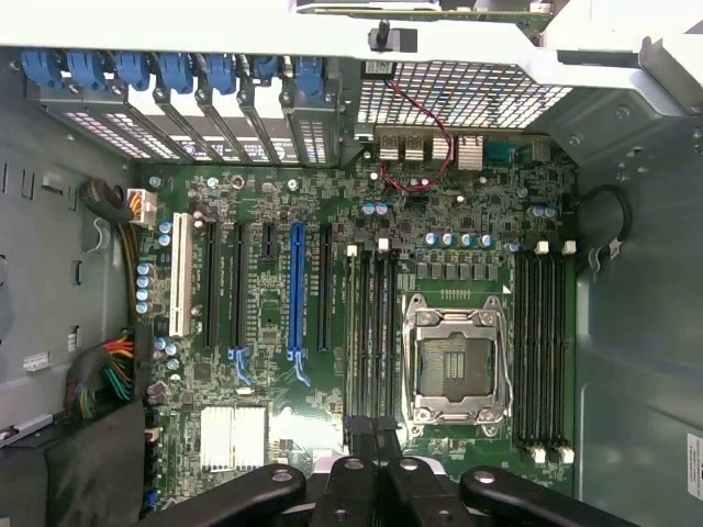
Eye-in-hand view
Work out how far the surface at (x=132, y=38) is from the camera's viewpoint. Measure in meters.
About 0.166 m

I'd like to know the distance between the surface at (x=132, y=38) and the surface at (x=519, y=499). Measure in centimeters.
About 19.7 cm

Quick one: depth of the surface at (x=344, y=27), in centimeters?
About 17.0 cm

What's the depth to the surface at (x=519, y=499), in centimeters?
About 8.6 cm

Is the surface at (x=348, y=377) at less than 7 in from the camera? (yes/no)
No

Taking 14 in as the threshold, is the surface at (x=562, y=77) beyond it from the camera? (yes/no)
No

